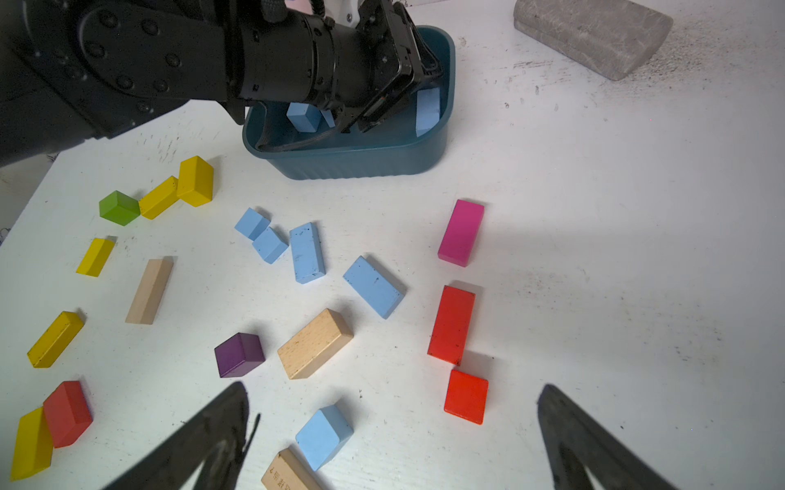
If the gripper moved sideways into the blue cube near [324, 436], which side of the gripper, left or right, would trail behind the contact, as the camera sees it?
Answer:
right
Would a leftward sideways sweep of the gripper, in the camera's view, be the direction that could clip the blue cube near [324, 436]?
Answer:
yes
